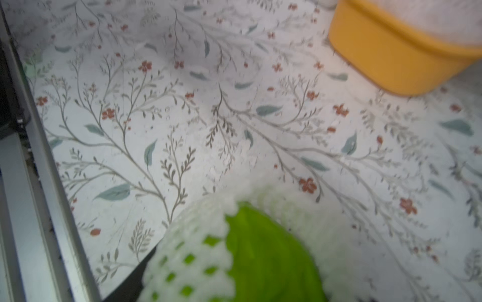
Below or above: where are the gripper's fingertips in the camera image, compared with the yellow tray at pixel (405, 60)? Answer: Below
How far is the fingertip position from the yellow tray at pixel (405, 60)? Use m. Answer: Approximately 0.221 metres
